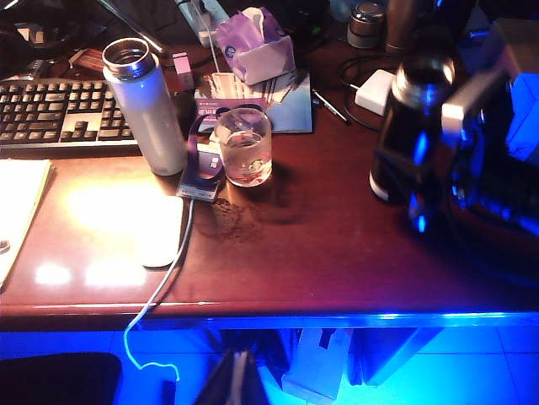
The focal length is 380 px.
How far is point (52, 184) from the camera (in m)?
0.594
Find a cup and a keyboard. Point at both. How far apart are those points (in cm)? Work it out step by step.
Cup: at (242, 128), depth ≈ 53.0 cm
Keyboard: at (47, 114), depth ≈ 63.8 cm
Gap in the image plane ≈ 33.5 cm
Depth gap = 63.8 - 53.0 = 10.8 cm
Straight-line distance = sqrt(gap in the image plane^2 + depth gap^2) = sqrt(33.5^2 + 10.8^2) = 35.2 cm
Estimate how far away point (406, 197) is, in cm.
46.0
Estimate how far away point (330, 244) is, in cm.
52.4
